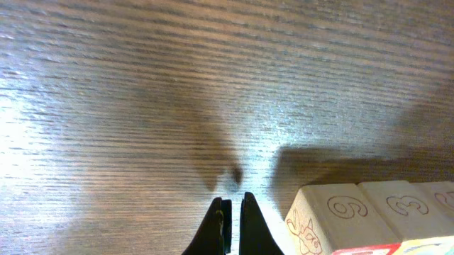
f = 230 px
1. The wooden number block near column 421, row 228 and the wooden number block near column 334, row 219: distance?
0.035 m
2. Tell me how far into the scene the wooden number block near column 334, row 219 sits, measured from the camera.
0.085 m
